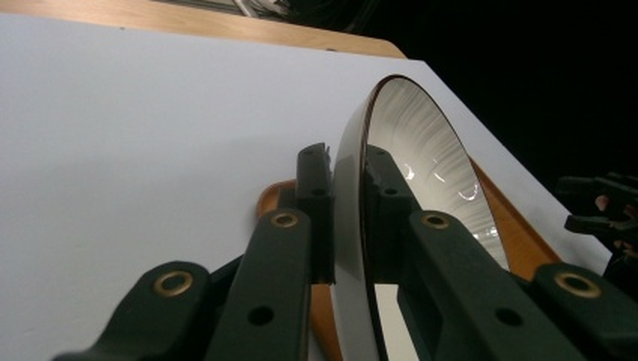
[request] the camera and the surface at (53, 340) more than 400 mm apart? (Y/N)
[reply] N.
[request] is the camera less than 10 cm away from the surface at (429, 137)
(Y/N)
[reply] N.
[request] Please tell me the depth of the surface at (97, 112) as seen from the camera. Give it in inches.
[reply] Roughly 10.0 in.
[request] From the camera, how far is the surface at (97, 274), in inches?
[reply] About 7.3 in from the camera.
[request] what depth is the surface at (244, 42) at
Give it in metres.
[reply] It's about 0.421 m away.
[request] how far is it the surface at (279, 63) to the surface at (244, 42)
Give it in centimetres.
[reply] My estimate is 5.1 cm.
